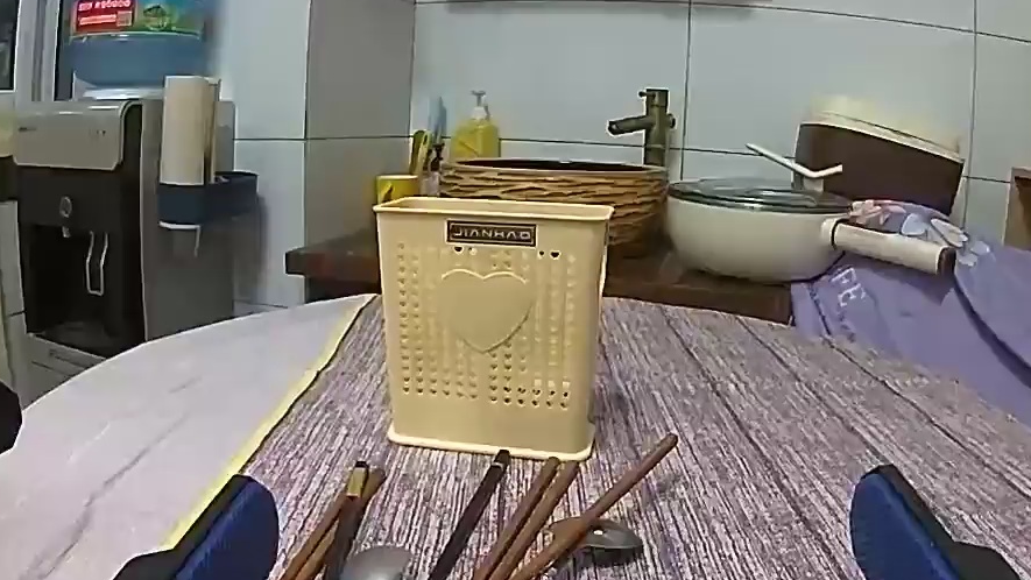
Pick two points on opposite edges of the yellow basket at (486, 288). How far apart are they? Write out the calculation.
True size ≈ 13.2 cm
Opposite edges: (385, 322), (598, 333)
Size in the image = √((598 − 385)² + (333 − 322)²) = 213 px
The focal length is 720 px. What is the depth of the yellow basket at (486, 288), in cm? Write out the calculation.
Depth = focal length × true size / size in the image = 720 × 13.2 / 213 = 44.6 cm
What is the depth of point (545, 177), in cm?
103.9
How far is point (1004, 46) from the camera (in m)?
1.212
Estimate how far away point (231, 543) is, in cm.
9.0
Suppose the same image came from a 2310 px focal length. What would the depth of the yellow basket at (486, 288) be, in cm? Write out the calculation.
Depth = focal length × true size / size in the image = 2310 × 13.2 / 213 = 143.2 cm
